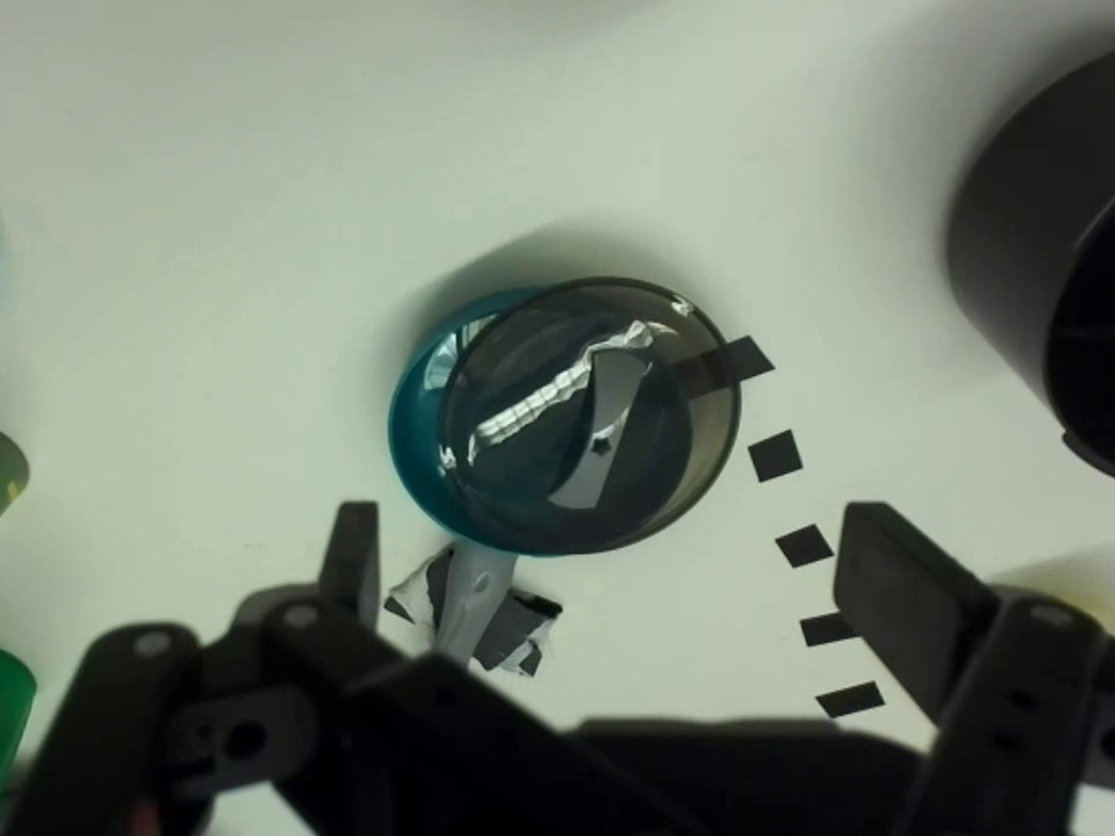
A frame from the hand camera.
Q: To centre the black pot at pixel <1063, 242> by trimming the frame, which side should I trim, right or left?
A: left
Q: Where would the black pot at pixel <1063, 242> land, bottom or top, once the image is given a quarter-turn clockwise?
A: bottom
